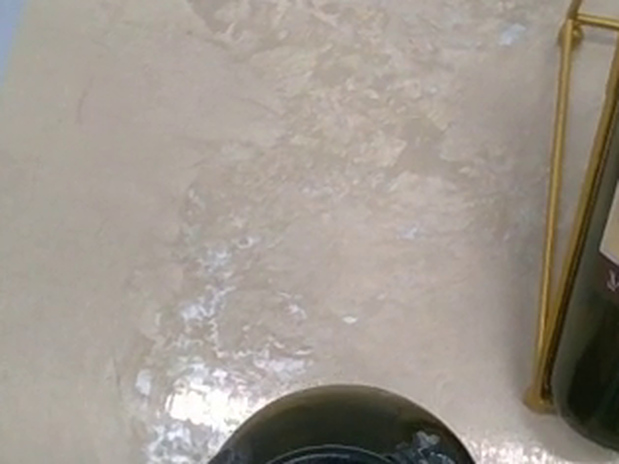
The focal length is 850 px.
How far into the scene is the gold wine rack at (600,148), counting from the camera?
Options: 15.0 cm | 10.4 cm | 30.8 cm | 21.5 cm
30.8 cm
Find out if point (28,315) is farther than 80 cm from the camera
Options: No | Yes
No
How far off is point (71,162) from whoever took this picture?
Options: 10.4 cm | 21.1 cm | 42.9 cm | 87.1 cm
42.9 cm
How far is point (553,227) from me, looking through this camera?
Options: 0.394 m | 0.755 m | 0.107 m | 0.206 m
0.394 m
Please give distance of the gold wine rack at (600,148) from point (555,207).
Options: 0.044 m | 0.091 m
0.091 m
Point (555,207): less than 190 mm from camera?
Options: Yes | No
No
